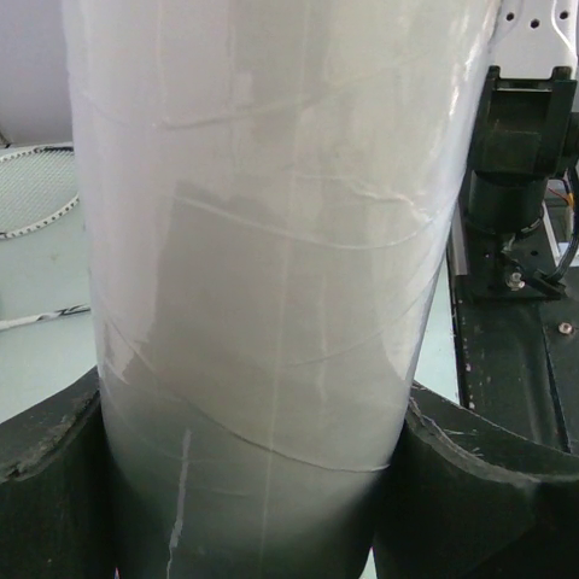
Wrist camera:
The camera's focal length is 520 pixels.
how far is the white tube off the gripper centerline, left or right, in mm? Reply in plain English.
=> For the white tube: 4 millimetres to the right.
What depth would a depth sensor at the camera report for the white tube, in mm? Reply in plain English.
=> Approximately 56 millimetres.
